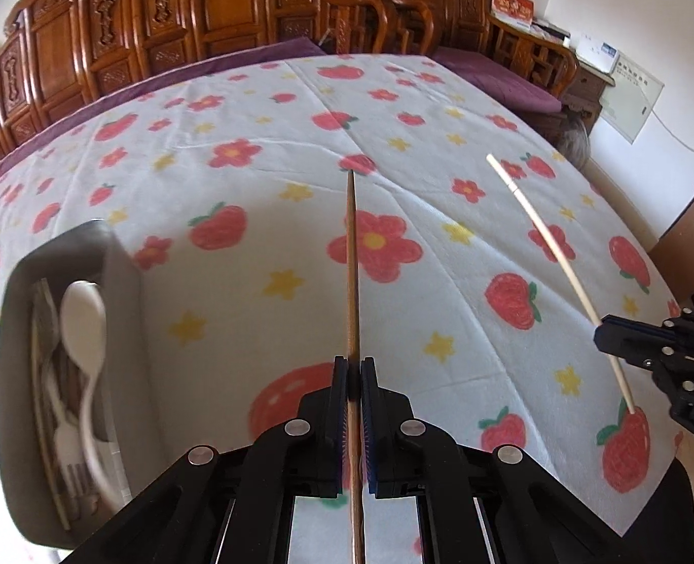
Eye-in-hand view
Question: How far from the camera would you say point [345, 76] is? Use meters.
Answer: That's 0.429 meters.

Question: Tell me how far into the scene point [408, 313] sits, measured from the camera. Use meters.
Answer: I'd say 0.203 meters.

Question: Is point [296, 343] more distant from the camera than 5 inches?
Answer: Yes.

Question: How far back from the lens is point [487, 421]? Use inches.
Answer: The depth is 6.5 inches.

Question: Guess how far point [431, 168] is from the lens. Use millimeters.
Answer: Depth: 295 millimeters.

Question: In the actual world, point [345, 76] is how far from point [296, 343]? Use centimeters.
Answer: Around 44.5 centimeters.

